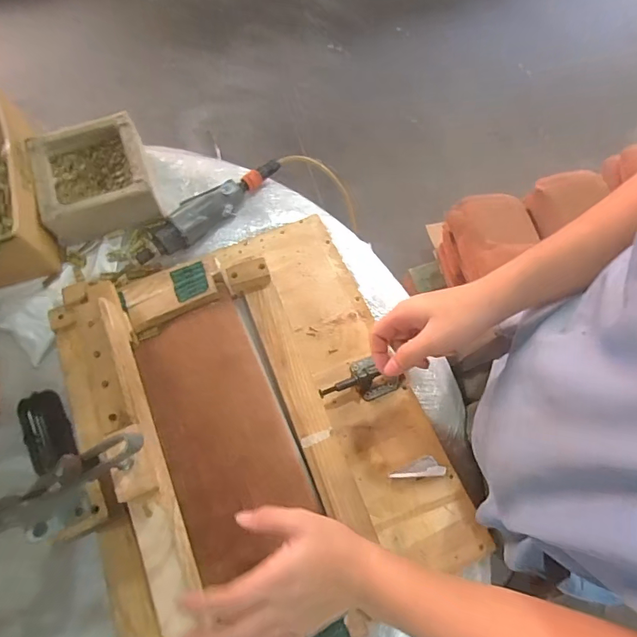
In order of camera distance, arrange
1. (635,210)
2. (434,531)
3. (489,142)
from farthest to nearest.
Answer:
1. (489,142)
2. (434,531)
3. (635,210)

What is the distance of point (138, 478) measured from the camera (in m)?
0.435

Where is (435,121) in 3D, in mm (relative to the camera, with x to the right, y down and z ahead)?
(515, -864, 1908)

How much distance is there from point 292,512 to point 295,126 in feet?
6.371

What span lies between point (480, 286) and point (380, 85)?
1773 mm

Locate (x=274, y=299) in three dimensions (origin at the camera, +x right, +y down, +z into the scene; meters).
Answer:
(-0.064, -0.027, 0.627)

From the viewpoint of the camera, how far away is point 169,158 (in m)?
0.788

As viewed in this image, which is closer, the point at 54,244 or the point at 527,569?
the point at 527,569

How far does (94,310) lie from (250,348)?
7.49 inches

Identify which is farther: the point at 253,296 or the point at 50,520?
the point at 253,296

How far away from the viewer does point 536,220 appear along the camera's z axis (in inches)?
47.71

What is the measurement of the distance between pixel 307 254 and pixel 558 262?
37.7 cm

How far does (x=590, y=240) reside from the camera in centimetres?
38.7

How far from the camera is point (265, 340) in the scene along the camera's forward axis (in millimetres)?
592

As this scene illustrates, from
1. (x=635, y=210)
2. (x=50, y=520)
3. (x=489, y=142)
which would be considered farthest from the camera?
(x=489, y=142)

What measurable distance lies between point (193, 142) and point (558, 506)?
7.101 feet

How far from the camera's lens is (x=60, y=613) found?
0.512m

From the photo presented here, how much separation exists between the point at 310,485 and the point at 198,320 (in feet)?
0.849

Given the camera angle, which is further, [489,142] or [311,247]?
[489,142]

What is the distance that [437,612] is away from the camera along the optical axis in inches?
13.63

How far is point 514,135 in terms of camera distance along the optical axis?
6.128ft

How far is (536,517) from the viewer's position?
32.5 centimetres

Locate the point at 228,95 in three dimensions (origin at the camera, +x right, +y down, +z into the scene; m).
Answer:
(-0.413, -1.022, 1.992)
